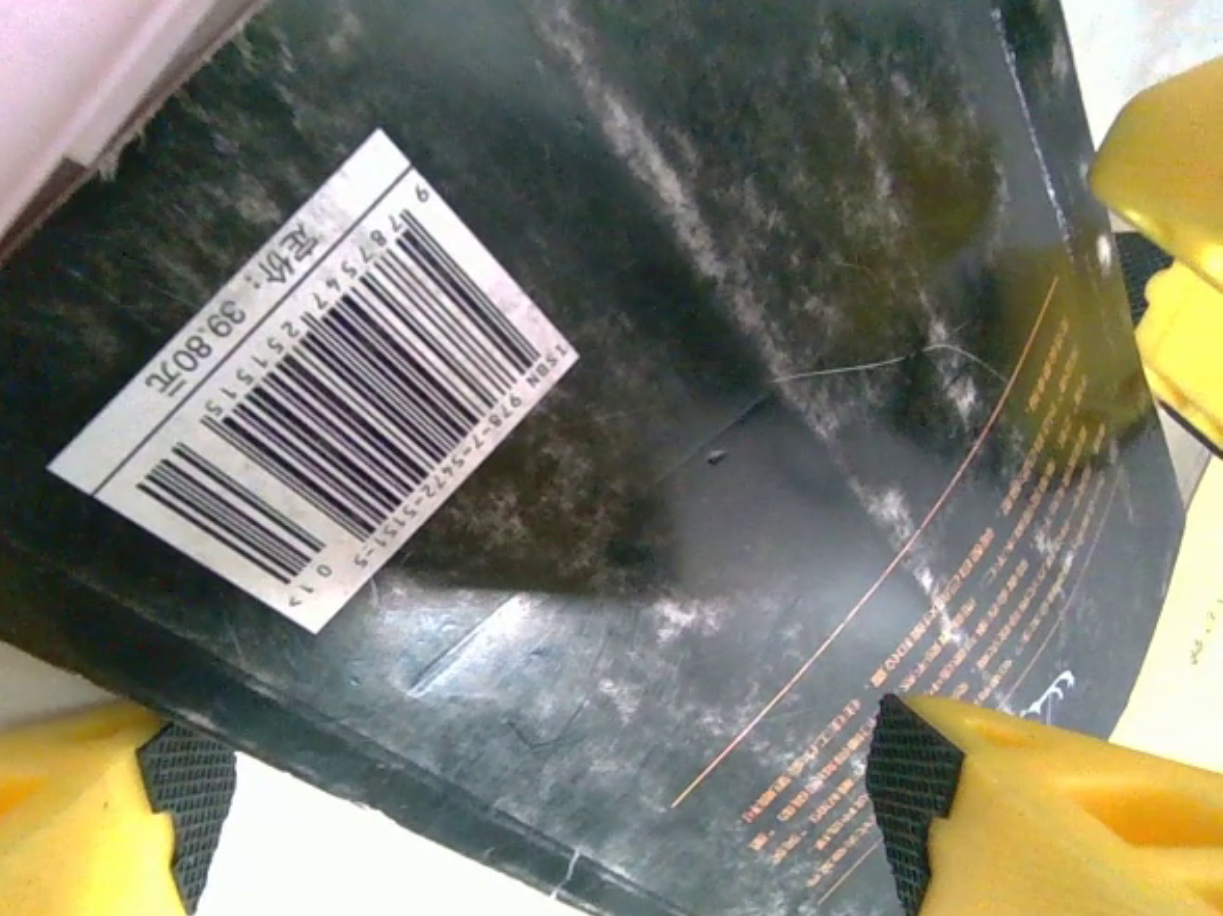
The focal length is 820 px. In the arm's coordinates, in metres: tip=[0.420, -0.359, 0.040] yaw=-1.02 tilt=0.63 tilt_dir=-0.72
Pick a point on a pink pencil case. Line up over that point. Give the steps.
Pink pencil case: at (19, 52)
Spot straight below the gripper: (526, 708)
Gap right in the image ~ -0.041 m
Gap up in the image ~ 0.071 m
Image right, in the arm's axes = (cos(yaw), sin(yaw)) = (cos(-1.02), sin(-1.02)) = (0.523, -0.852)
Image up, in the arm's axes = (-sin(yaw), cos(yaw)) = (0.852, 0.523)
Move = gap right * image right + gap up * image up = -0.041 * (0.523, -0.852) + 0.071 * (0.852, 0.523) = (0.039, 0.072) m
Target = tip + move = (0.420, -0.359) + (0.039, 0.072) = (0.459, -0.287) m
Length of the move = sqrt(0.039**2 + 0.072**2) = 0.082 m
Lined up to begin with (within 0.02 m)? 0.082 >= 0.02, so no
